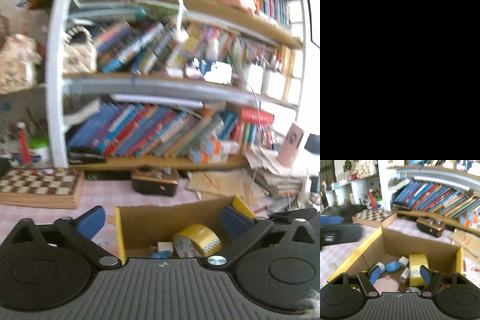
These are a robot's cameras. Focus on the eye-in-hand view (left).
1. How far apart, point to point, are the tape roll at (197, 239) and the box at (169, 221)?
0.064 m
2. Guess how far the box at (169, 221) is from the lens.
0.322 m
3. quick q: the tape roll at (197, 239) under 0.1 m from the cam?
no
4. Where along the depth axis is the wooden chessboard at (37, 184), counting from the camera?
0.425 m
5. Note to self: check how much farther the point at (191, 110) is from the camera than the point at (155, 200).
0.132 m
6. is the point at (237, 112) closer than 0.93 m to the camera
yes
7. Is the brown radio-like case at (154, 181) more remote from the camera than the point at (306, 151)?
no
